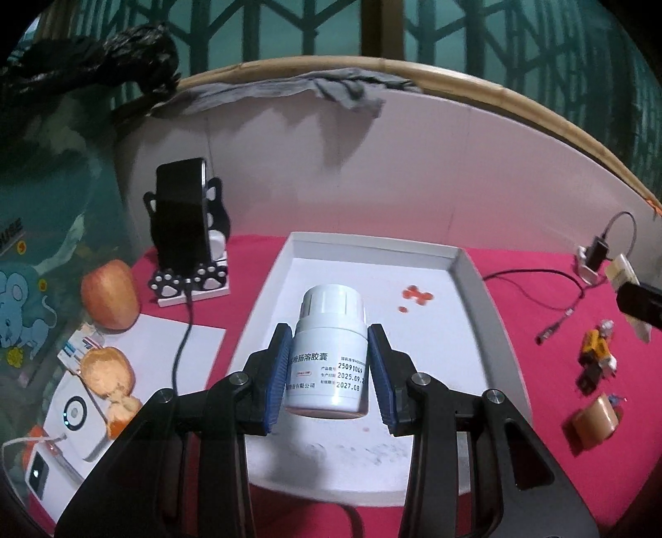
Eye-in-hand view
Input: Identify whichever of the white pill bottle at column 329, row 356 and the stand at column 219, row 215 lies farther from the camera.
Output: stand
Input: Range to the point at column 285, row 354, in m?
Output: 0.101
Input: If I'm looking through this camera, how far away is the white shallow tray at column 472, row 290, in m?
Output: 0.294
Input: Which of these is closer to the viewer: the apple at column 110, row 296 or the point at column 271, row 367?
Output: point at column 271, row 367
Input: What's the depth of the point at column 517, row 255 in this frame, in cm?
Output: 41.2
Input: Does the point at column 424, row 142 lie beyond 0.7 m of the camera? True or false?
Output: False
